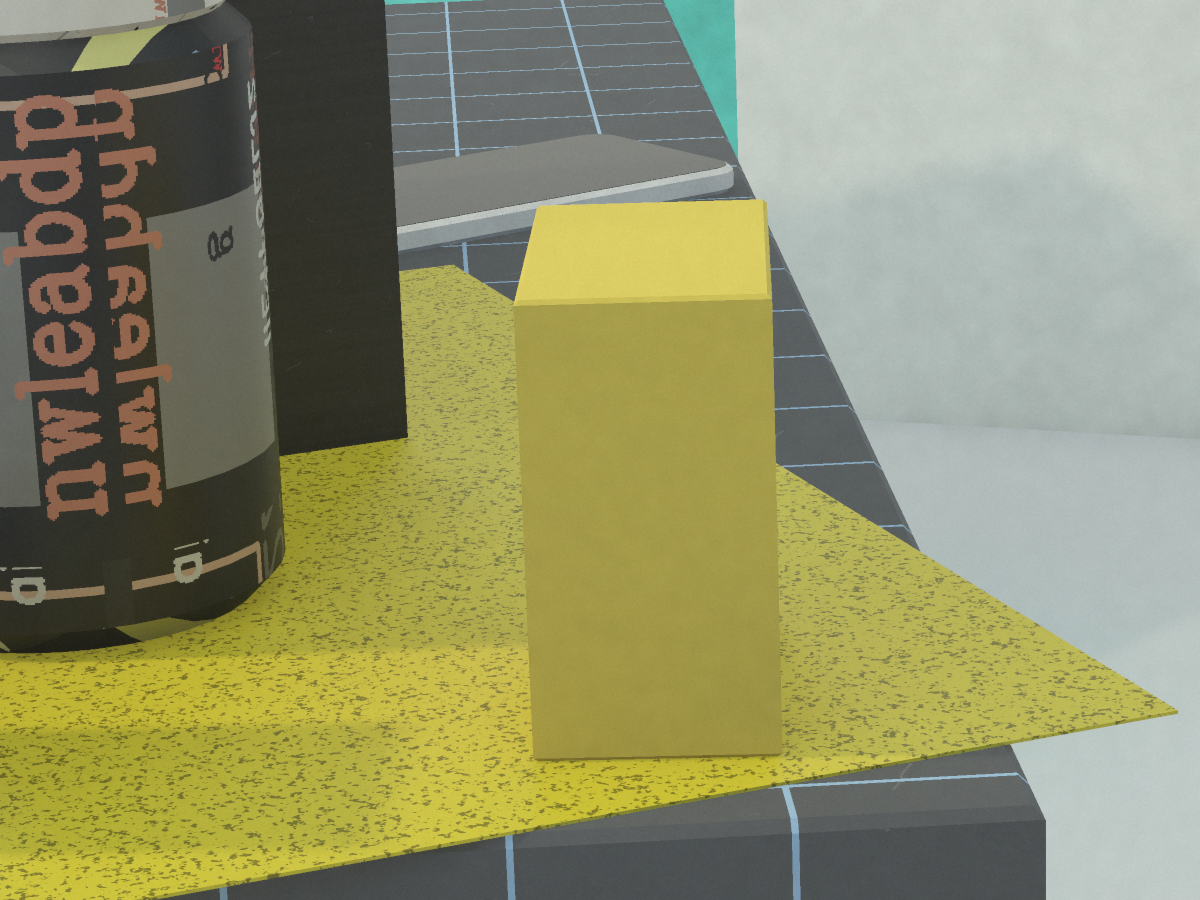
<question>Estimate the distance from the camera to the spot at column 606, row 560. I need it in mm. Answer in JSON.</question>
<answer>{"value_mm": 605}</answer>
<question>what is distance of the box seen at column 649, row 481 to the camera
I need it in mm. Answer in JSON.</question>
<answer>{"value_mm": 601}</answer>
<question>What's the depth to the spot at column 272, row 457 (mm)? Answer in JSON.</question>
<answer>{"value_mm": 704}</answer>
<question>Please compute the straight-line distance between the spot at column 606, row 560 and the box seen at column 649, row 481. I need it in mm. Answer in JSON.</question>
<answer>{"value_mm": 16}</answer>
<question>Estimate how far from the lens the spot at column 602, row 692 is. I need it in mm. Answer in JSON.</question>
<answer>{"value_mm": 612}</answer>
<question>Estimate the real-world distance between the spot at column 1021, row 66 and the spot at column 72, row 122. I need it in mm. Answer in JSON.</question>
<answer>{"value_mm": 3393}</answer>
